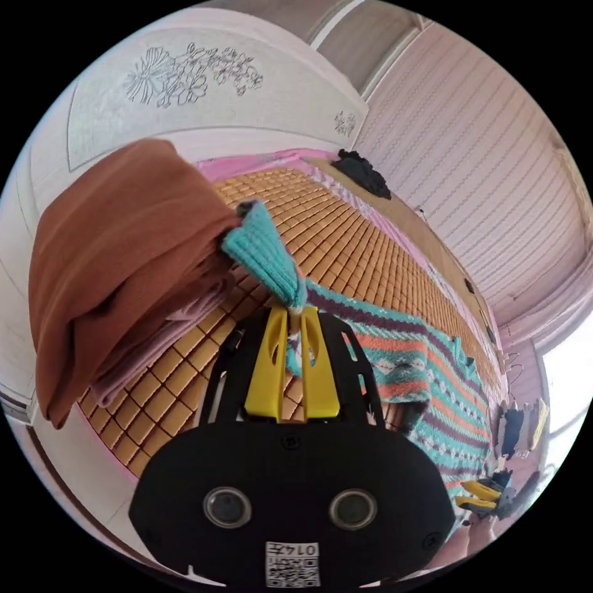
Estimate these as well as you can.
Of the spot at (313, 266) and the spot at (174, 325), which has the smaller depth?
The spot at (174, 325)
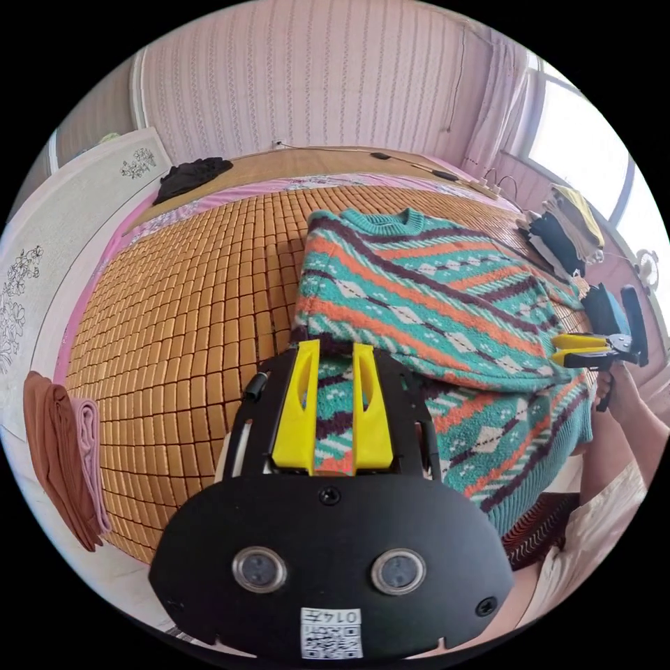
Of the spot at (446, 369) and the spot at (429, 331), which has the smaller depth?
The spot at (446, 369)
